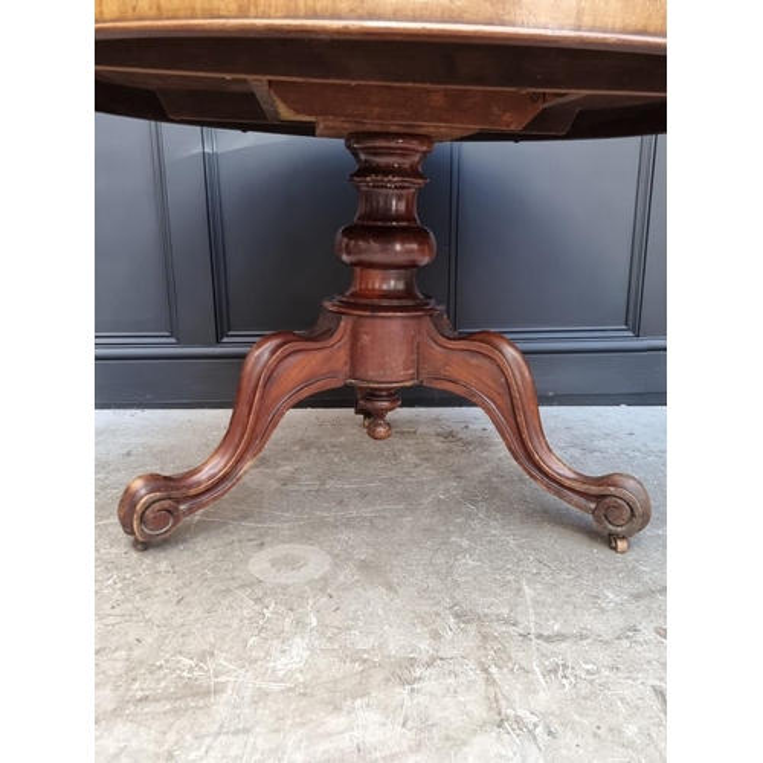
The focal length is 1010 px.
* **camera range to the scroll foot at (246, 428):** 66.7 in
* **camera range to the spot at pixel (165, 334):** 101.3 in
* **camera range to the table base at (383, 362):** 68.6 in
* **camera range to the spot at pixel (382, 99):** 59.8 in
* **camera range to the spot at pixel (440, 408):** 102.2 in
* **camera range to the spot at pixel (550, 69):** 54.7 in
